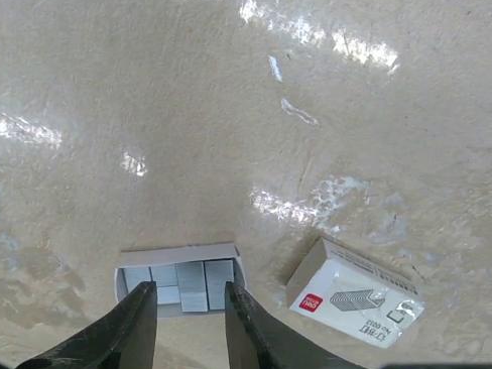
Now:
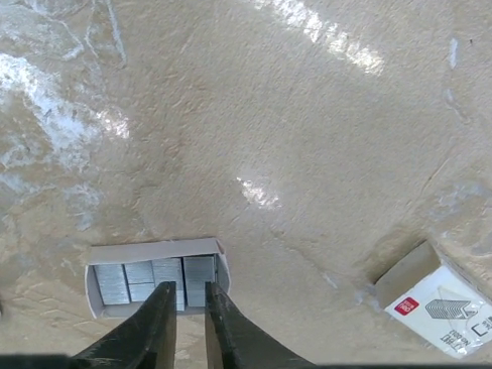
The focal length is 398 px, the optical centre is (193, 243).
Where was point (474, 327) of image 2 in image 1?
[389, 314]
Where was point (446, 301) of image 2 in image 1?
[348, 293]
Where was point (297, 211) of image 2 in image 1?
[188, 228]
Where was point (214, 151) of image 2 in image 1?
[97, 189]
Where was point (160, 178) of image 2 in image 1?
[61, 219]
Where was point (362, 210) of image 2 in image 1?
[247, 218]
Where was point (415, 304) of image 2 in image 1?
[319, 300]
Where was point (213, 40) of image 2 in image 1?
[66, 101]
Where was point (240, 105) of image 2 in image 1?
[106, 147]
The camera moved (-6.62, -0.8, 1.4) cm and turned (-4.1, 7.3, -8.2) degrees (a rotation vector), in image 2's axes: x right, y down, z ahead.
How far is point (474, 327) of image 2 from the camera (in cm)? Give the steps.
Same point in image 1: (389, 314)
Lens distortion: small
Corrected for the turn = (389, 314) rotated by (4.1, -7.3, 8.2) degrees = (318, 304)
Parallax in x = 318 − 474 = -156 px
Pixels from centre = 318 − 193 = 125 px
Depth = (focal length × move right − pixels from centre × move ahead) ÷ parallax = (398 × (-6.62) − 125 × 1.4) ÷ (-156) = (-2634.76 − 175) ÷ (-156) = -2809.76 ÷ (-156) = 18.0 cm
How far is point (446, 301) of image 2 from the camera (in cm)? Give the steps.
Same point in image 1: (348, 293)
Lens distortion: small
Corrected for the turn = (348, 293) rotated by (4.1, -7.3, 8.2) degrees = (285, 280)
Parallax in x = 285 − 446 = -161 px
Pixels from centre = 285 − 193 = 92 px
Depth = (focal length × move right − pixels from centre × move ahead) ÷ parallax = (398 × (-6.62) − 92 × 1.4) ÷ (-161) = (-2634.76 − 128.8) ÷ (-161) = -2763.56 ÷ (-161) = 17.2 cm
